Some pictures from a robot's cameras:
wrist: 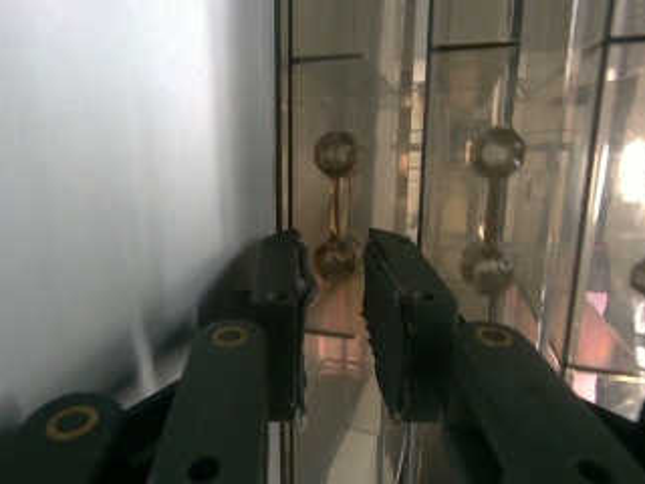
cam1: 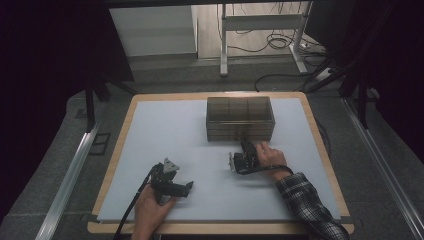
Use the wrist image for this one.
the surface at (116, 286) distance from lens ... 6.4 cm
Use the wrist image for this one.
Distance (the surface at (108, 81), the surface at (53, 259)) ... 2.6 cm
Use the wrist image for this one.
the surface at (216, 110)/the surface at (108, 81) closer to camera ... The surface at (108, 81)
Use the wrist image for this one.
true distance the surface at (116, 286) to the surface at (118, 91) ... 2.9 cm
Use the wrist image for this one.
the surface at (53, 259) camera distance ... 5.3 cm
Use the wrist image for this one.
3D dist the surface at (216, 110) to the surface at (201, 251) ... 2.8 cm
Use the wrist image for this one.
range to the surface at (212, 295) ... 8.0 cm
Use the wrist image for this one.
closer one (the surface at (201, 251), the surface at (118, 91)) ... The surface at (118, 91)
